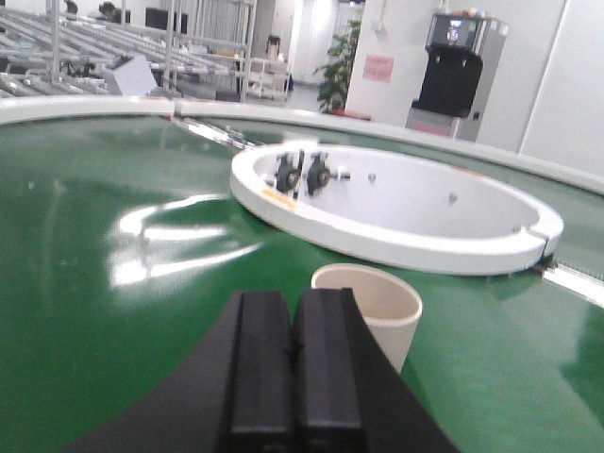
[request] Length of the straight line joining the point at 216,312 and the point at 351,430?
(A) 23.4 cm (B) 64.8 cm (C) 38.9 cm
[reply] (C)
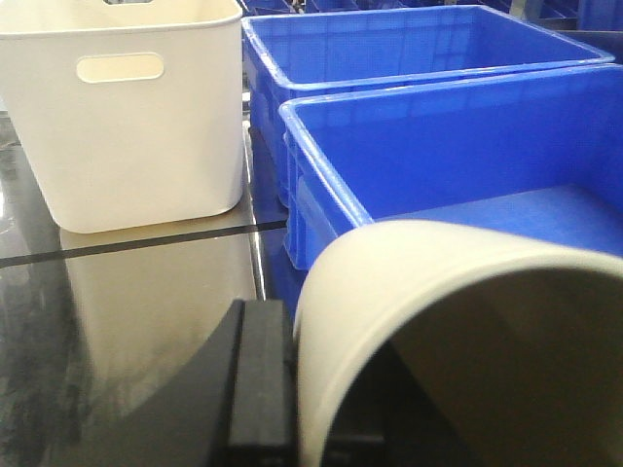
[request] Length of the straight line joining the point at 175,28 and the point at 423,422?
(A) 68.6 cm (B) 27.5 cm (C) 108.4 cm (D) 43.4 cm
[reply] (D)
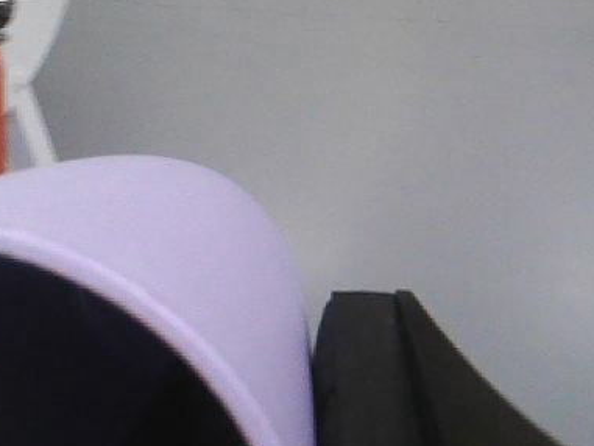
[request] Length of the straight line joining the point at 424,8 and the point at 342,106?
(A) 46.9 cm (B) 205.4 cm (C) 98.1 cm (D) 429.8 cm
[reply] (A)
